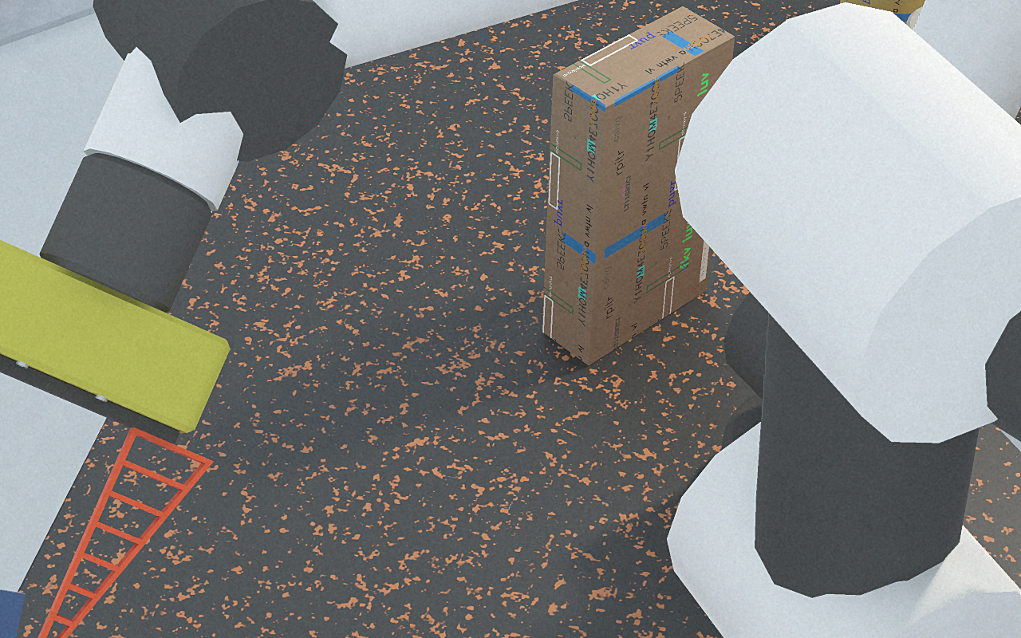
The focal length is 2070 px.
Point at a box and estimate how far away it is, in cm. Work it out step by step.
Location: (625, 184)
Opposite edges: (610, 351), (647, 24)
Apparent size = sqrt((647 - 610)^2 + (351 - 24)^2) = 329 px
True size ≈ 19.2 cm
Distance = focal length * true size / apparent size = 2070 * 19.2 / 329 = 120.8 cm
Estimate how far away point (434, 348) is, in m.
1.185
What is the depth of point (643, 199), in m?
1.126
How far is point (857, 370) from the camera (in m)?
0.673
